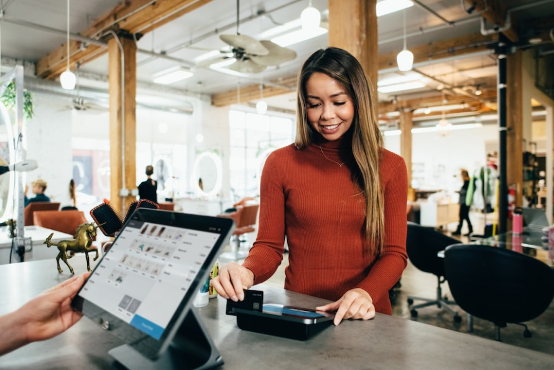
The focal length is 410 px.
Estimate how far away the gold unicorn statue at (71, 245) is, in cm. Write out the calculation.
Opposite edges: (45, 240), (96, 240)
Real size ≈ 20.1 cm
Apparent size = 96 - 45 = 51 px
Distance = focal length · real size / apparent size = 410 · 20.1 / 51 = 161.6 cm
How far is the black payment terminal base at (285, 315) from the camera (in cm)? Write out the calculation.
Opposite edges: (226, 304), (333, 324)
Real size ≈ 25.2 cm
Apparent size = √((333 - 226)² + (324 - 304)²) = 109 px
Distance = focal length · real size / apparent size = 410 · 25.2 / 109 = 94.8 cm
